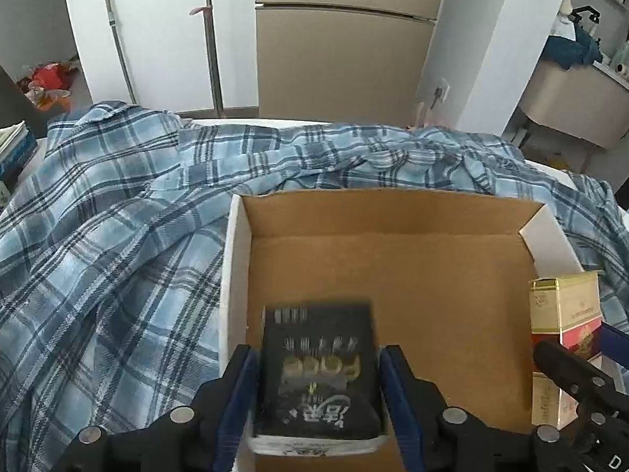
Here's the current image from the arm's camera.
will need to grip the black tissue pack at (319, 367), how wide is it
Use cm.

Approximately 4 cm.

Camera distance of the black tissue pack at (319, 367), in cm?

The black tissue pack at (319, 367) sits about 11 cm away.

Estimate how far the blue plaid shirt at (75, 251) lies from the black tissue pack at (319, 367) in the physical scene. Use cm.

The distance is about 19 cm.

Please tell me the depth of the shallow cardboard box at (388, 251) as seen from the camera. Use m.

Depth: 0.22 m.

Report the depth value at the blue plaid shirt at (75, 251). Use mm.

178 mm.

